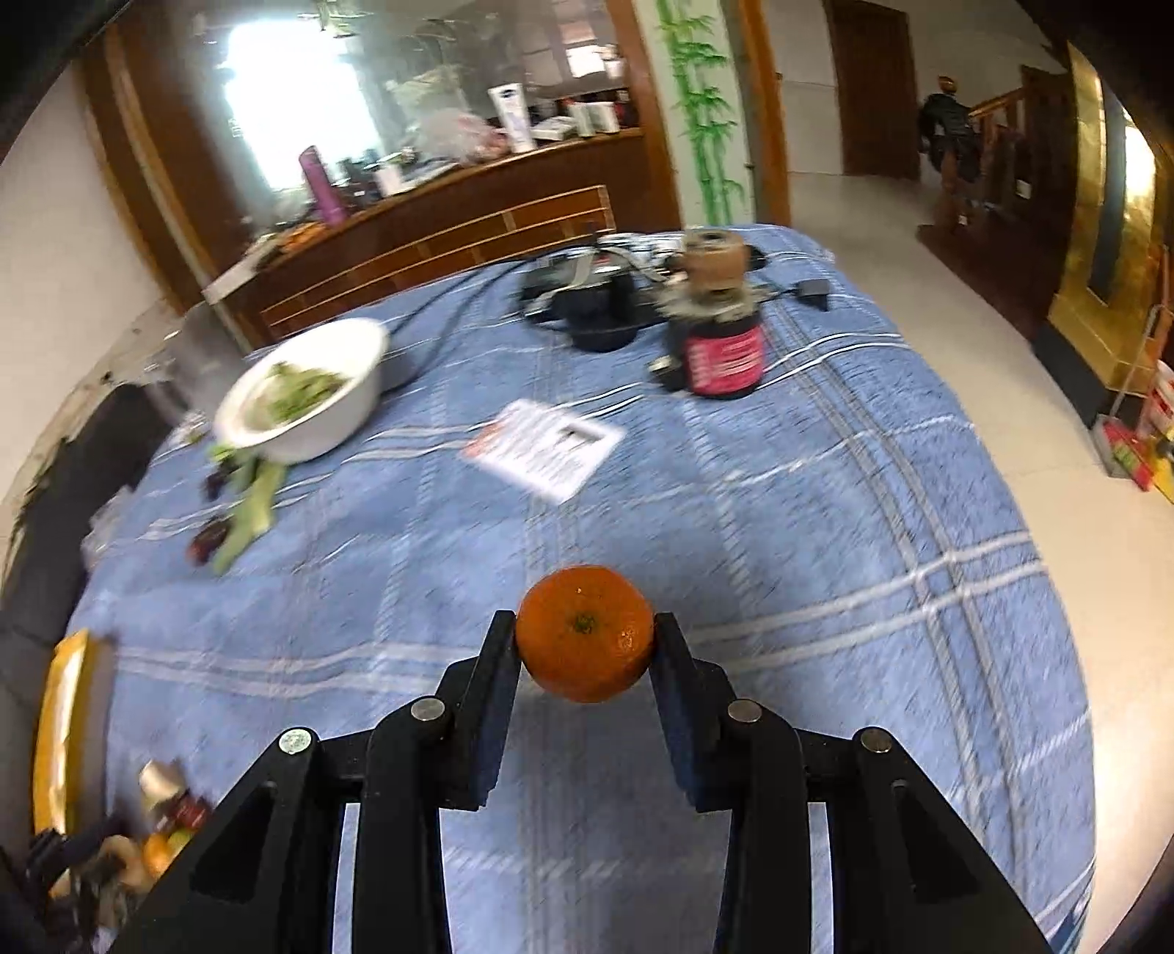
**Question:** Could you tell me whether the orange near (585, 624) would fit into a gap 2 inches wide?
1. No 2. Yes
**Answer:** 2

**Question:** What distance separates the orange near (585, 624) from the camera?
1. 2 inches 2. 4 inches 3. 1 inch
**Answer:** 2

